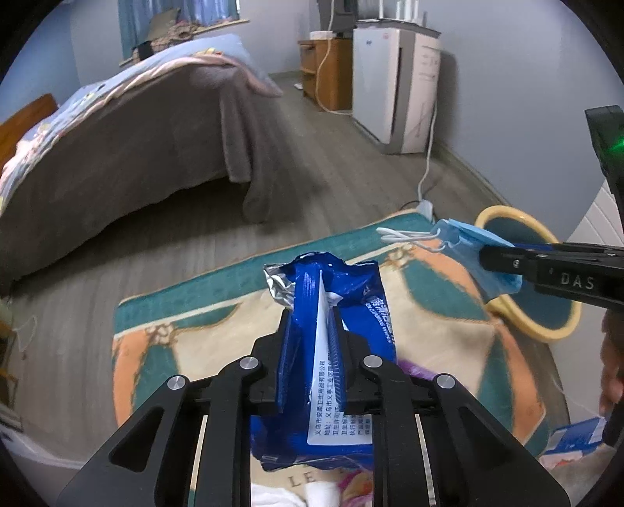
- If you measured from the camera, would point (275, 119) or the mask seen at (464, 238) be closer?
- The mask seen at (464, 238)
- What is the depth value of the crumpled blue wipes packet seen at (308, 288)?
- About 14.5 cm
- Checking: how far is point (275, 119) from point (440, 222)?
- About 138.8 cm
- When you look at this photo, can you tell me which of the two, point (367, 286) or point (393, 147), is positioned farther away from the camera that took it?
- Point (393, 147)
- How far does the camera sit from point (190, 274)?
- About 58.8 cm
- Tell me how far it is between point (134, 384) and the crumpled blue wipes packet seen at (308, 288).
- About 26.4 cm
